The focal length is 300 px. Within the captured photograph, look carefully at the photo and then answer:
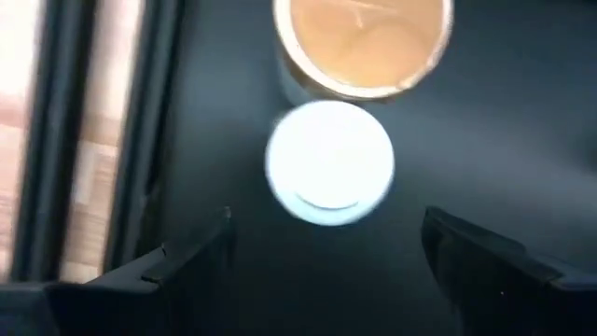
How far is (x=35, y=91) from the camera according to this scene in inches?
7.44

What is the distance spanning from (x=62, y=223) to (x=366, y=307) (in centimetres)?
23.5

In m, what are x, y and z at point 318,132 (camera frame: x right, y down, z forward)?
(0.006, -0.014, 0.108)

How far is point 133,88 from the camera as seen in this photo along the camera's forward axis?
0.631 ft

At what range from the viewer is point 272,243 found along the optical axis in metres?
0.23

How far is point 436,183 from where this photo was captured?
23.6 centimetres

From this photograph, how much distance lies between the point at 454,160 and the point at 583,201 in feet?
0.38

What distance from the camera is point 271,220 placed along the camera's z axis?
0.23 metres

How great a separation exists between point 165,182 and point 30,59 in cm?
12.2

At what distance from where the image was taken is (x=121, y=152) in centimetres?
19.7

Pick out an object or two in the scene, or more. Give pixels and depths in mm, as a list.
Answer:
- tan-lidded jar (364, 42): 103 mm
- white-capped jar (328, 162): 108 mm

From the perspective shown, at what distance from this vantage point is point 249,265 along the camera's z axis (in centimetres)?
23.3

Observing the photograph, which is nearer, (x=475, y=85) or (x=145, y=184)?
(x=145, y=184)

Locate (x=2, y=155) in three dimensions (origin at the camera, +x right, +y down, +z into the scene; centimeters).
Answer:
(-21.0, -1.1, 21.1)

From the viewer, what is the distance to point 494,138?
0.768ft

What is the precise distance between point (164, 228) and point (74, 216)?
0.07m

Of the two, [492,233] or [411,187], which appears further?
[411,187]
